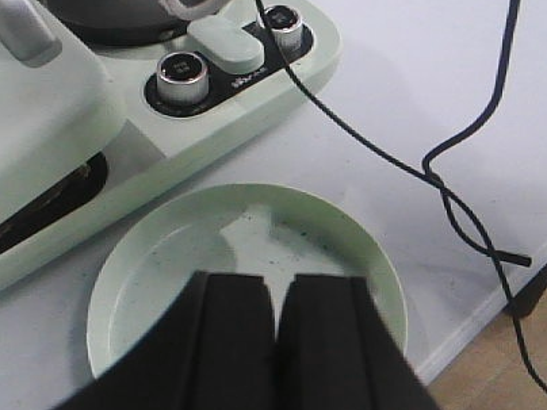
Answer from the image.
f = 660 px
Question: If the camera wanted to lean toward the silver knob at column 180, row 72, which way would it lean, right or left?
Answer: left

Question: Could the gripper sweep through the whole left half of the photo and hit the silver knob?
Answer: yes

